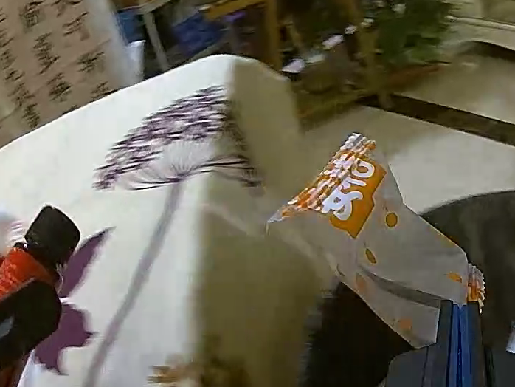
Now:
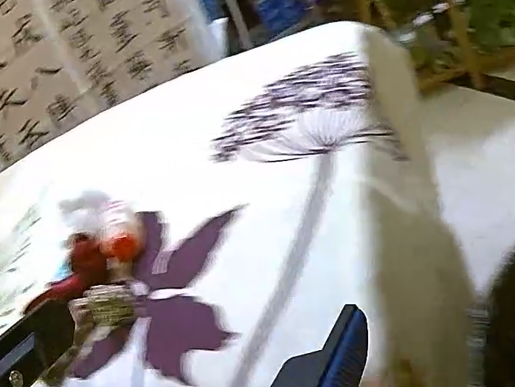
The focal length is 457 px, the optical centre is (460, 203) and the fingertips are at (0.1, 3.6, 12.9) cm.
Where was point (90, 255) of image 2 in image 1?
out of view
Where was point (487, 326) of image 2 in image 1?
[316, 333]
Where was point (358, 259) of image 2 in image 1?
[186, 273]
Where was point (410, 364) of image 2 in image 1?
[236, 362]
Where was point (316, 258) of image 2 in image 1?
[155, 272]
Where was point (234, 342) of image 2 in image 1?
[93, 340]
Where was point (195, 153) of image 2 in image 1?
[82, 181]
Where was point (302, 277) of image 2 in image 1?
[144, 287]
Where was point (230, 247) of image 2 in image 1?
[99, 263]
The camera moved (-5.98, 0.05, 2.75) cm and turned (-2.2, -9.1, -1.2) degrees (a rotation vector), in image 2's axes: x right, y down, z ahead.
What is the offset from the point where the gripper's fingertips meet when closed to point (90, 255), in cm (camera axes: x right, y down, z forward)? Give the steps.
Match in image 1: out of view, so can't triangulate
Depth ≈ 18.3 cm
Right of the camera ≈ -19.8 cm
Down from the camera ≈ 2.8 cm
Offset = (right, down, depth) - fingertips = (-19.8, 2.8, 18.3) - (0.1, 3.6, 12.9) = (-19.9, -0.8, 5.4) cm
Is that point where the fingertips would close? no
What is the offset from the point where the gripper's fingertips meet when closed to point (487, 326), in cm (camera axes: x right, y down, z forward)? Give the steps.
Match in image 1: (316, 333)
Lens distortion: too large to triangulate
Depth ≈ 23.7 cm
Right of the camera = (x - centre x) × depth / focal length = (487 - 460) × 23.7 / 457 = 1.4 cm
Down from the camera = (y - centre y) × depth / focal length = (326 - 203) × 23.7 / 457 = 6.4 cm
Offset = (right, down, depth) - fingertips = (1.4, 6.4, 23.7) - (0.1, 3.6, 12.9) = (1.3, 2.8, 10.8) cm
Is that point where the fingertips would close? no
